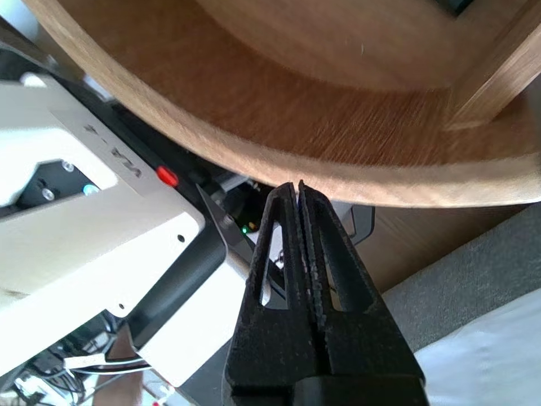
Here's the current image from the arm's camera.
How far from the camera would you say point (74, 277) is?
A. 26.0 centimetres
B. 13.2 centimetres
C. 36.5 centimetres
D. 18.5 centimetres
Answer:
D
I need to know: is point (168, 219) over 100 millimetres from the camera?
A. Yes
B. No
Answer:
A
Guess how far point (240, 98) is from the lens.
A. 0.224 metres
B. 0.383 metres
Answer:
A
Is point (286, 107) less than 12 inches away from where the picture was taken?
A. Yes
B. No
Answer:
A
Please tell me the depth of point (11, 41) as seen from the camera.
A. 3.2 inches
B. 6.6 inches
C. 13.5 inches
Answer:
C
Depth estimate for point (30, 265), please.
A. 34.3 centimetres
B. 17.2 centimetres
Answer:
B
